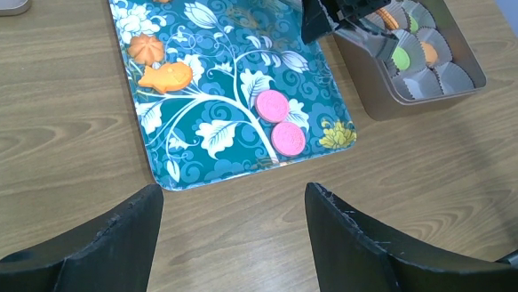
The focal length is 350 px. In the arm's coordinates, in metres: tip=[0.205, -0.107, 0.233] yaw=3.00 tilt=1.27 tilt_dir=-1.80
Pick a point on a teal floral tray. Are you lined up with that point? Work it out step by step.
Teal floral tray: pixel (235, 34)
Going straight down, the gripper lands at: (173, 247)
Gap right in the image ≈ 0.063 m
Gap up in the image ≈ 0.274 m
Image right, in the arm's axes = (cos(yaw), sin(yaw)) = (cos(3.00), sin(3.00)) = (-0.990, 0.141)
Image up, in the arm's axes = (-sin(yaw), cos(yaw)) = (-0.141, -0.990)
Move = gap right × image right + gap up × image up = 0.063 × (-0.990, 0.141) + 0.274 × (-0.141, -0.990) = (-0.101, -0.262) m
New position = tip + move = (0.205, -0.107) + (-0.101, -0.262) = (0.104, -0.369) m
Distance to move = √((-0.101)² + (-0.262)²) = 0.281 m
Lined up (within 0.02 m)? 0.281 ≥ 0.02, so no
